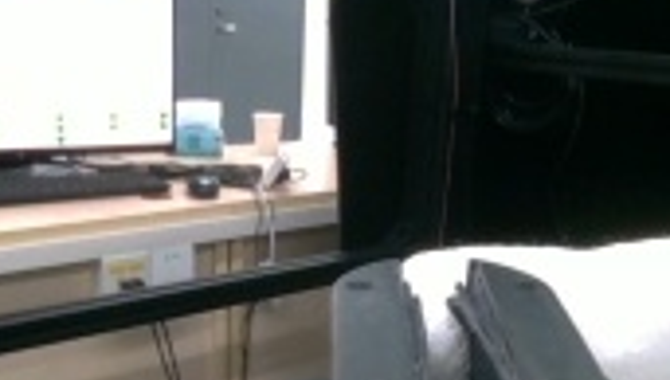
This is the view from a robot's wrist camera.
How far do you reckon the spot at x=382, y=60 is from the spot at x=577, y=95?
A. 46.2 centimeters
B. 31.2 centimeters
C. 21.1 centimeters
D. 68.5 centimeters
B.
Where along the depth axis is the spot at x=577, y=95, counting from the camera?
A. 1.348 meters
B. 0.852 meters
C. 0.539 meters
A.
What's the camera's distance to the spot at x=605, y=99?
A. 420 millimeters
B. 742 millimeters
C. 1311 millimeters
C.
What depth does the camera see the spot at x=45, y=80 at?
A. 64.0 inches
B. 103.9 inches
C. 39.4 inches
A.
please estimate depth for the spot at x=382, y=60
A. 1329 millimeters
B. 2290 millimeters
A.
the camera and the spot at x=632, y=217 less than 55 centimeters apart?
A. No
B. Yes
A.
